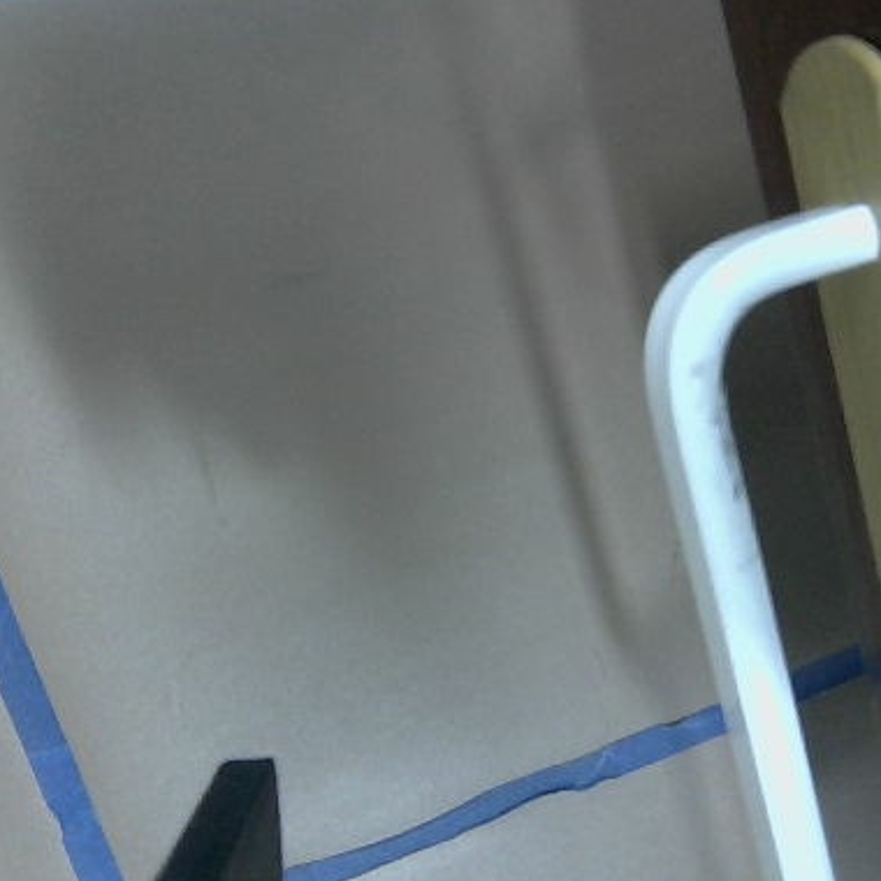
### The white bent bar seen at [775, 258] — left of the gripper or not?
no

